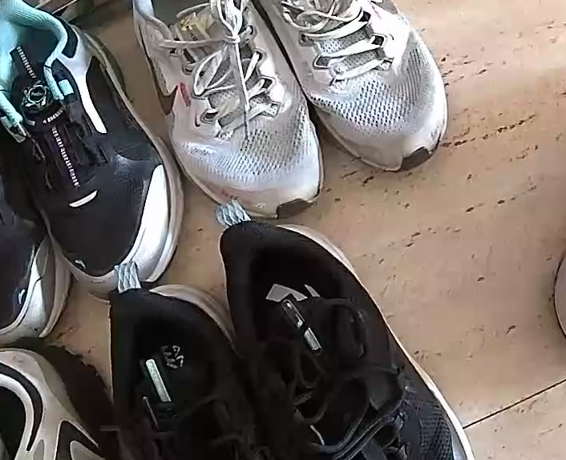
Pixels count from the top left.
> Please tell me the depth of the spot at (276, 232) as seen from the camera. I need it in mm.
316mm
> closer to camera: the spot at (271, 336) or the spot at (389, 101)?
the spot at (271, 336)
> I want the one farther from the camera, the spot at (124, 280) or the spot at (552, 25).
the spot at (552, 25)
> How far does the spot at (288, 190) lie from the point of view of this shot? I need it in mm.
376mm
